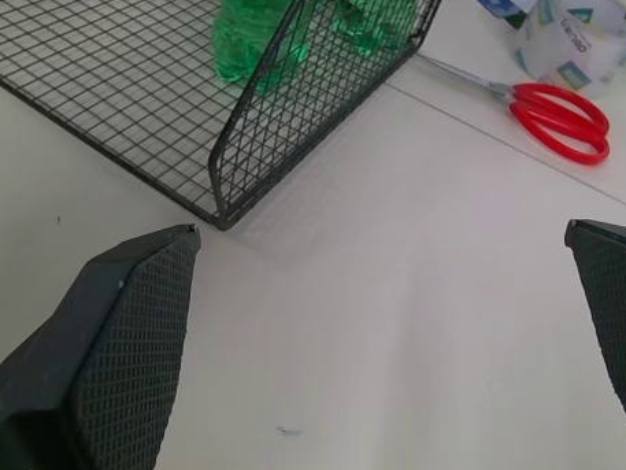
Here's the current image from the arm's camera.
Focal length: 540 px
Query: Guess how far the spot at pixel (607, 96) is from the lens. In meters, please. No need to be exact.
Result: 0.49 metres
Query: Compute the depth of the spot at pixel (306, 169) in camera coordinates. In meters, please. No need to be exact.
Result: 0.33 metres
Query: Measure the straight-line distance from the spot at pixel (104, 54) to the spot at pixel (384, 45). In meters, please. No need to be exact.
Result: 0.20 metres
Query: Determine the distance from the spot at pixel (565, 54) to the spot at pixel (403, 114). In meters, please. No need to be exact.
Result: 0.18 metres
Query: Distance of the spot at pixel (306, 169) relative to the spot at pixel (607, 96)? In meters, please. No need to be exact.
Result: 0.33 metres
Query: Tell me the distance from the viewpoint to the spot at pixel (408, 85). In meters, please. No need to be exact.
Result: 0.41 metres
